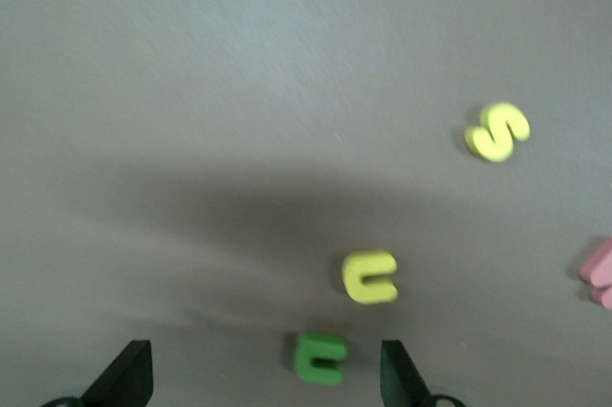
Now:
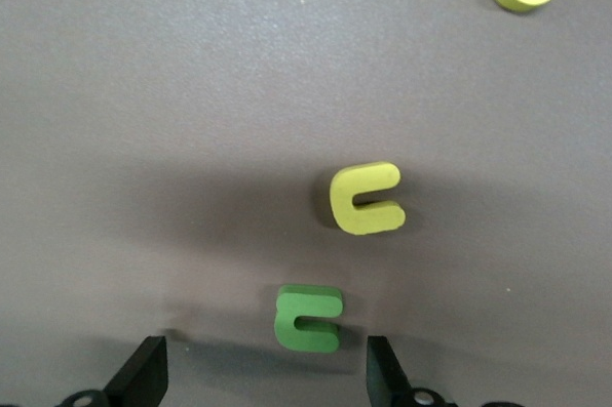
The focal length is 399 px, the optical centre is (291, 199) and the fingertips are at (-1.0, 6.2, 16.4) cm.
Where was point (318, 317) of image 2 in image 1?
[328, 359]
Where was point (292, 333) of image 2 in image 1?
[308, 369]
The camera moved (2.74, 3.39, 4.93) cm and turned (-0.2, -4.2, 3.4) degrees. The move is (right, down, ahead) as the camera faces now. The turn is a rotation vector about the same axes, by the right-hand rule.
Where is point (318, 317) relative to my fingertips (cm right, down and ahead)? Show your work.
Match in image 1: (328, 359)
Lens distortion: small
Corrected for the turn = (328, 359) rotated by (0.2, 4.2, -3.4) degrees = (367, 356)
Disparity in x = 367 - 318 = 49 px
Pixels from centre = 367 - 291 = 76 px
Depth = (focal length × move right - pixels from centre × move ahead) / disparity = (399 × 2.74 - 76 × 4.93) / 49 = (1093.26 - 374.68) / 49 = 718.58 / 49 = 14.7 cm
Right of the camera = (x - centre x) × depth / focal length = (318 - 291) × 14.7 / 399 = 1.0 cm
Down from the camera = (y - centre y) × depth / focal length = (317 - 199) × 14.7 / 399 = 4.3 cm
Offset = (right, down, depth) - fingertips = (1.0, 4.3, 14.7) - (-1.0, 6.2, 16.4) = (2.0, -1.9, -1.7) cm
Between the fingers? no
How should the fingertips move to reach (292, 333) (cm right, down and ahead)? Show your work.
Match in image 1: (308, 369)
Lens distortion: small
Corrected for the turn = (308, 369) rotated by (0.2, 4.2, -3.4) degrees = (347, 366)
Disparity in x = 347 - 292 = 55 px
Pixels from centre = 347 - 291 = 56 px
Depth = (focal length × move right - pixels from centre × move ahead) / disparity = (399 × 2.74 - 56 × 4.93) / 55 = (1093.26 - 276.08) / 55 = 817.18 / 55 = 14.9 cm
Right of the camera = (x - centre x) × depth / focal length = (292 - 291) × 14.9 / 399 = 0.0 cm
Down from the camera = (y - centre y) × depth / focal length = (333 - 199) × 14.9 / 399 = 5.0 cm
Offset = (right, down, depth) - fingertips = (0.0, 5.0, 14.9) - (-1.0, 6.2, 16.4) = (1.0, -1.2, -1.5) cm
Between the fingers? maybe
